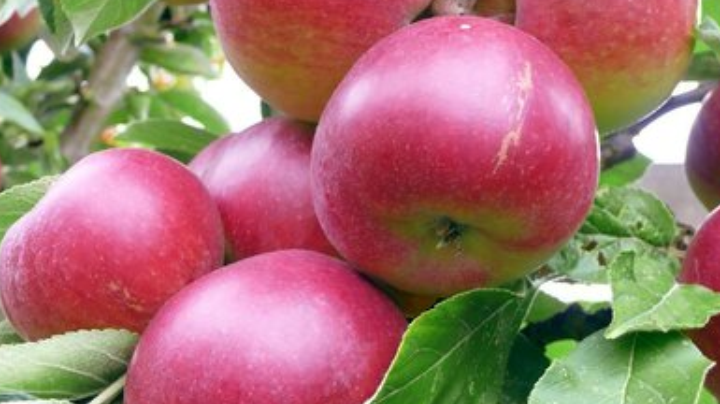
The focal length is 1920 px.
### depth from camera for the surface at (x=378, y=253)
(Unit: inches) Roughly is fine.
Roughly 20 in.

### Along the viewing direction, how far away is the red apple @ (x=455, y=156)? (Unit: inches) Roughly is fine.
Roughly 19 in.

### Compute the depth of the surface at (x=483, y=75) in camera coordinates. (Unit: inches) Roughly is fine.
Roughly 19 in.

